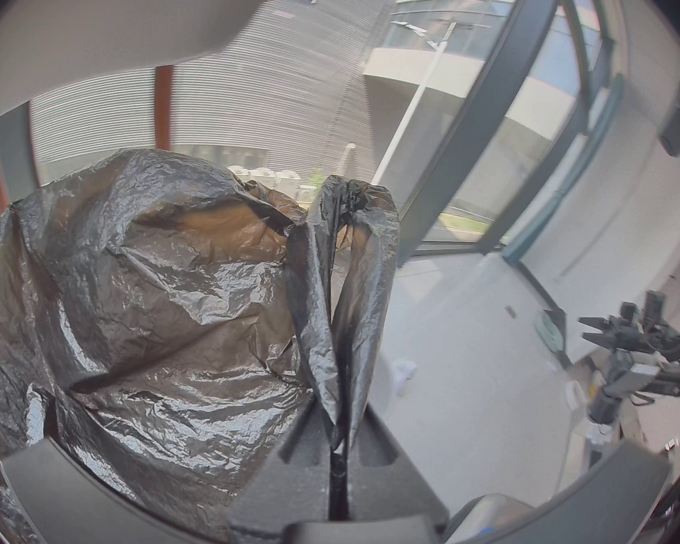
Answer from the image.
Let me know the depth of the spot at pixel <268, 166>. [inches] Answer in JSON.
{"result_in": 23.6}
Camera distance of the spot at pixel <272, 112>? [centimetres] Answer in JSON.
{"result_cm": 48.4}
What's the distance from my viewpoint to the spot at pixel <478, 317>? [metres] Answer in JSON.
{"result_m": 1.137}
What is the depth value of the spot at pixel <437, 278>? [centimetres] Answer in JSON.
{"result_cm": 124.1}
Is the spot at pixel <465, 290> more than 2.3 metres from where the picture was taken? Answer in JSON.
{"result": false}
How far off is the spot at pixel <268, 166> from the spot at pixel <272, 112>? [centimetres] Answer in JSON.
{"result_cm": 16.6}
